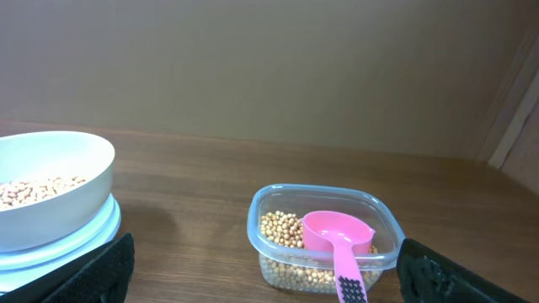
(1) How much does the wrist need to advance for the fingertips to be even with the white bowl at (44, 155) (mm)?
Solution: 238
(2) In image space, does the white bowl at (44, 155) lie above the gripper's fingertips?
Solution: yes
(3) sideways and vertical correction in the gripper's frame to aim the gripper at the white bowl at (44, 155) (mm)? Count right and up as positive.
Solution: (-286, -77)
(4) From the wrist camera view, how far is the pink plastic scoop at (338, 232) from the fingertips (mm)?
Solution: 243
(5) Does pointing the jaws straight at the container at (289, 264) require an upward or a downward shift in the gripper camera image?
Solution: down
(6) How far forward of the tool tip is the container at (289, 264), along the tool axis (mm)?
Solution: 124
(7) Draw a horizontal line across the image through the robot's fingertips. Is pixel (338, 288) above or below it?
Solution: below
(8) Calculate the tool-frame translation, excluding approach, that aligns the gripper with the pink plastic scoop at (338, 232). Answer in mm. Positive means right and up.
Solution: (81, -146)
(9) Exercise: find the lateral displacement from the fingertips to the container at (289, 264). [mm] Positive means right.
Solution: 21
